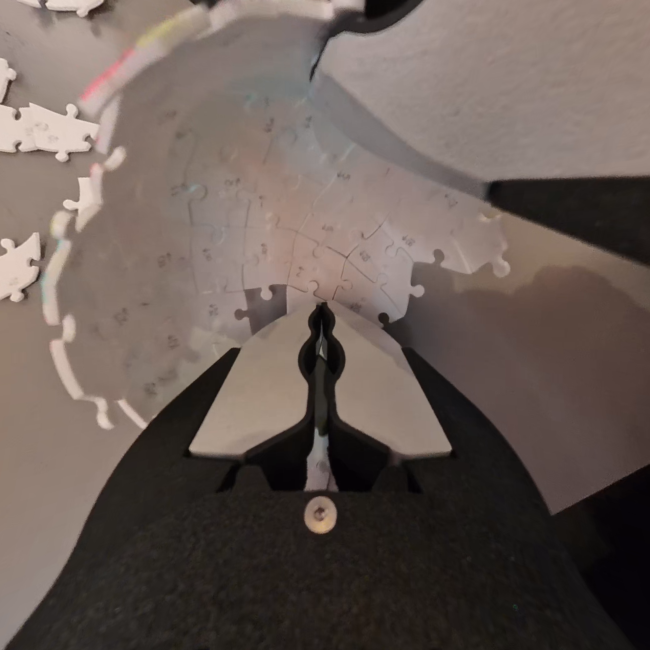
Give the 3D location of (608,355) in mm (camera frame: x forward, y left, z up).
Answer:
(142, -148, -16)

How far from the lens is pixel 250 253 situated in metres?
0.118

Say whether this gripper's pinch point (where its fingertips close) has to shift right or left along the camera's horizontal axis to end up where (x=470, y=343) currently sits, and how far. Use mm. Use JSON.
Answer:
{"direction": "right", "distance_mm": 78}

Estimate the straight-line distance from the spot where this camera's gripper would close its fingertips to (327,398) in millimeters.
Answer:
49

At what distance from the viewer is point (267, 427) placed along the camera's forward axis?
6.8 centimetres

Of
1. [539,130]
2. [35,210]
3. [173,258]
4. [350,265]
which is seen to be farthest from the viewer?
[35,210]

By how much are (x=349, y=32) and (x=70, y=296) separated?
0.265ft

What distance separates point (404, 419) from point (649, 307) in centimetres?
17.0

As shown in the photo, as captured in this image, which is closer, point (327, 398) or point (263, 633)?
point (263, 633)

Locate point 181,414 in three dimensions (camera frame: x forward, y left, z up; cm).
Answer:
(7.2, 3.8, -2.4)

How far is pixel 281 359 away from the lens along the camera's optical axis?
0.090 meters

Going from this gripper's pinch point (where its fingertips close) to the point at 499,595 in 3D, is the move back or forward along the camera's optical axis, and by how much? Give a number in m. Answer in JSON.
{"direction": "back", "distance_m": 0.103}

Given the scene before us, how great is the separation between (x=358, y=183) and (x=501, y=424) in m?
0.136

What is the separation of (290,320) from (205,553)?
77 mm

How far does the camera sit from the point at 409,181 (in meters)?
0.103

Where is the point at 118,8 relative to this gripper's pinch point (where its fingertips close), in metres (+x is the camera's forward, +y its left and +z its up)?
(0.022, 0.124, 0.182)

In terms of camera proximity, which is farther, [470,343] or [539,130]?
[470,343]

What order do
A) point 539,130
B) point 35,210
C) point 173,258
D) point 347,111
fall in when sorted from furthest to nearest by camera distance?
point 35,210 > point 173,258 > point 347,111 > point 539,130

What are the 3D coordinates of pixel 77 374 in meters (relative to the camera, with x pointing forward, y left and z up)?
(0.071, 0.064, -0.013)

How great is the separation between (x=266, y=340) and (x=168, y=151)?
61 mm

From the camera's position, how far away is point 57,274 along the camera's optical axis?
0.062 m

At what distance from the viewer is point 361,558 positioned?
0.044m

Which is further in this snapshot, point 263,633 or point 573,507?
point 573,507

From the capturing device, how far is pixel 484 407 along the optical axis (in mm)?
142

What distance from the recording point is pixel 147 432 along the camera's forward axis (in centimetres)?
6.7

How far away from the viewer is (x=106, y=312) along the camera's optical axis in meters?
0.077

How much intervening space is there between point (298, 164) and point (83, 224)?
6.6cm
